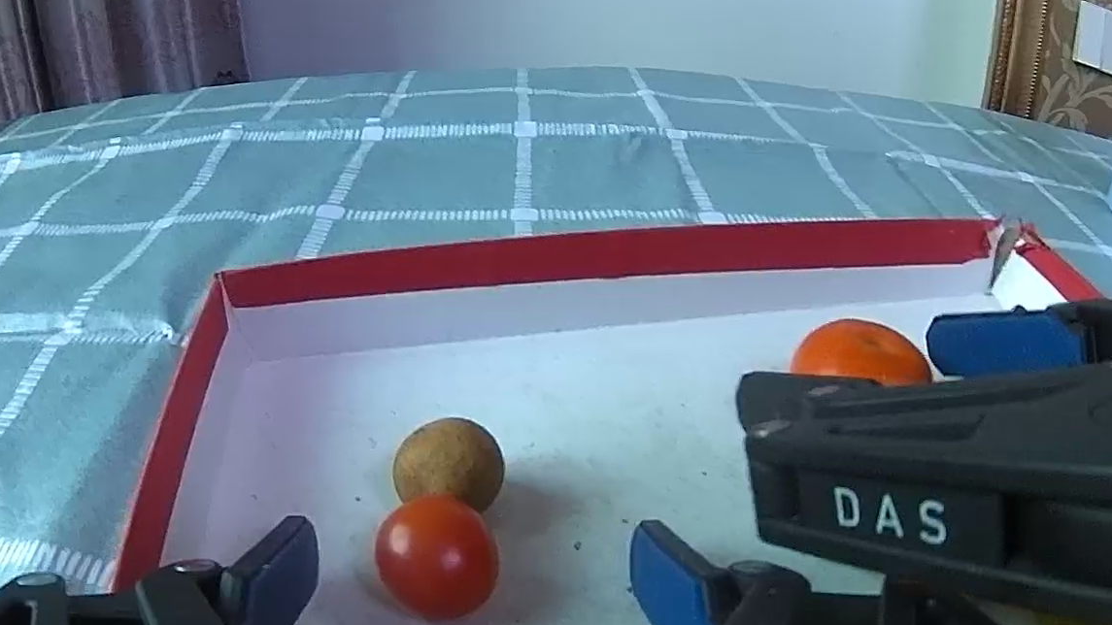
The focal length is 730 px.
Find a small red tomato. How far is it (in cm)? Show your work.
Position in the image: (437, 559)
Opposite edges: (393, 512), (483, 602)
Apparent size = sqrt((483 - 393)^2 + (602 - 512)^2) = 127 px
Physical size: about 2.8 cm
Distance = focal length * physical size / apparent size = 730 * 2.8 / 127 = 16.1 cm
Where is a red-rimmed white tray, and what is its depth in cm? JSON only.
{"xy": [599, 353], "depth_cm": 23.7}
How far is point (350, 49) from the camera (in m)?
1.159
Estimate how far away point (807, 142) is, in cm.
42.3
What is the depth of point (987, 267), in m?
0.258
